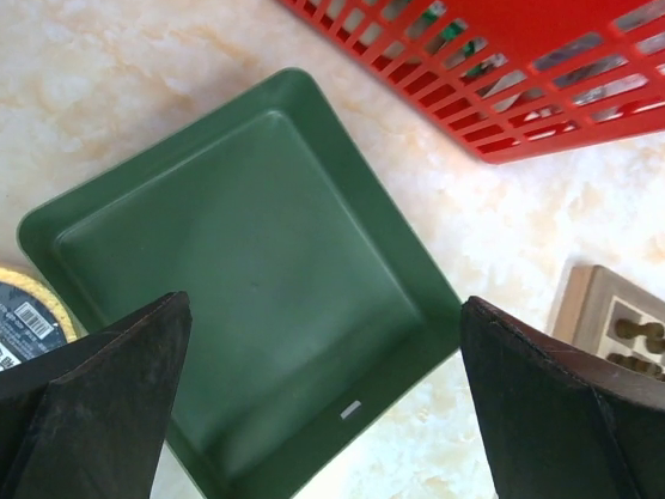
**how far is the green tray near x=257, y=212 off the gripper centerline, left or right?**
4.4 centimeters to the left

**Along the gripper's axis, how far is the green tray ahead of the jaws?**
about 14.2 centimeters

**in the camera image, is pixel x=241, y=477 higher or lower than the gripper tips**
lower

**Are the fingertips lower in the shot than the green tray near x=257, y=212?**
yes

